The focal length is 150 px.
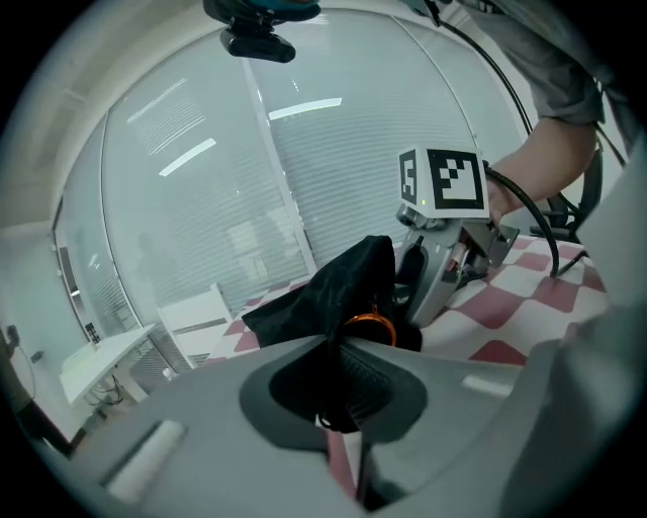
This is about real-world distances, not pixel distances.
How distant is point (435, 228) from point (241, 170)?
0.611m

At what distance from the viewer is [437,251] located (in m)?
0.133

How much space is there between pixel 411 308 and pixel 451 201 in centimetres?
11.4

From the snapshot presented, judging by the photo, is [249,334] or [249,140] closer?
[249,334]

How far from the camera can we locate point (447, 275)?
4.95 inches

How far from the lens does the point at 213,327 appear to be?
0.451m

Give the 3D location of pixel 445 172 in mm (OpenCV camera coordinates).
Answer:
(98, -71, 94)

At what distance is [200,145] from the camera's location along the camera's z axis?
0.417 meters

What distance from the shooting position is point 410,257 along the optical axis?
0.191 meters

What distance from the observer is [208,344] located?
46.0 cm

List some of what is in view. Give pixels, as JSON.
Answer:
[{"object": "orange ring", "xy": [369, 327]}]

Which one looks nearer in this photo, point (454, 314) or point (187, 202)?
point (454, 314)

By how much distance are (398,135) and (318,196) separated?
17.31 inches

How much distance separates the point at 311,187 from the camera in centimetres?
51.2

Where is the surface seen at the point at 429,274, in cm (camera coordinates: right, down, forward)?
(10.9, 1.5, 13.9)

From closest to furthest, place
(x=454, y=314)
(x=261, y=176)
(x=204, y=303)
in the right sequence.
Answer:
1. (x=454, y=314)
2. (x=204, y=303)
3. (x=261, y=176)

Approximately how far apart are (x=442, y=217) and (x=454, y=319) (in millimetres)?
140

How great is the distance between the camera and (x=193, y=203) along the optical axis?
46.8 cm
